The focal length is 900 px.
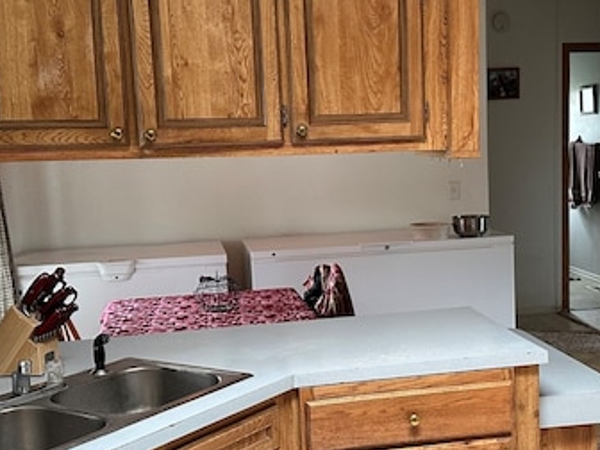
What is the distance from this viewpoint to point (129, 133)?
247 cm

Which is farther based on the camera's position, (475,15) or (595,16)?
(595,16)

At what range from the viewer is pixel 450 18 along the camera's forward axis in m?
2.56

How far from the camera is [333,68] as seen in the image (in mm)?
2533

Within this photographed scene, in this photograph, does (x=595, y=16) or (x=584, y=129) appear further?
(x=584, y=129)

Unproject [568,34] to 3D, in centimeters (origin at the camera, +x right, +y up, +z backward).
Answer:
(207, 147, -682)

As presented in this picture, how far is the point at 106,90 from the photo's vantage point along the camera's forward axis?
8.01 ft

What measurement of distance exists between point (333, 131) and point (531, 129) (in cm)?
466

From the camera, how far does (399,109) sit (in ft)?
8.44

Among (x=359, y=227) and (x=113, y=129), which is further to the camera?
(x=359, y=227)

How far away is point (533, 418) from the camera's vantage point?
7.97ft

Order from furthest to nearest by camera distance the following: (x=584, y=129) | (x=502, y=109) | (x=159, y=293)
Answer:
(x=584, y=129) > (x=502, y=109) > (x=159, y=293)

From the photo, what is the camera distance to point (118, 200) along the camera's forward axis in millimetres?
5400

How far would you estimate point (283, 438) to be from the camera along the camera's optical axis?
2.33 metres

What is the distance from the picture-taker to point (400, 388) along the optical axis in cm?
236

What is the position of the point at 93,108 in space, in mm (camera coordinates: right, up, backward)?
(-540, 308, -2443)

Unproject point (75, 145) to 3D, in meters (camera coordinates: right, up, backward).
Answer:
(-0.59, 0.21, -2.45)

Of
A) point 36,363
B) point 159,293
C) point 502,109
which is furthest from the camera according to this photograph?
point 502,109

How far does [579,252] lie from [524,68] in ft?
9.04

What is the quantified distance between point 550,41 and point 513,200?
49.2 inches

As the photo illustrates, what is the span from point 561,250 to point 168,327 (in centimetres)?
429

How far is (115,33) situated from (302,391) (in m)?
1.06

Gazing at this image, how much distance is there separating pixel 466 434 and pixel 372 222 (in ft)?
10.8
